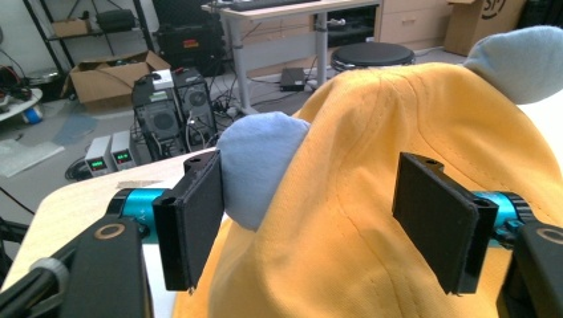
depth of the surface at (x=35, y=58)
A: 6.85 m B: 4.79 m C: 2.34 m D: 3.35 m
C

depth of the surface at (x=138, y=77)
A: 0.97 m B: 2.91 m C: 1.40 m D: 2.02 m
D

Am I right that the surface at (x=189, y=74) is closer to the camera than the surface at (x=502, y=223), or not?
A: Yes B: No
B

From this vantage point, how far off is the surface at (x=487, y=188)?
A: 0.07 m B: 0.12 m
B

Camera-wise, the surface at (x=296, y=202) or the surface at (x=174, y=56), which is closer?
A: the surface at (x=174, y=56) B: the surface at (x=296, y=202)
B

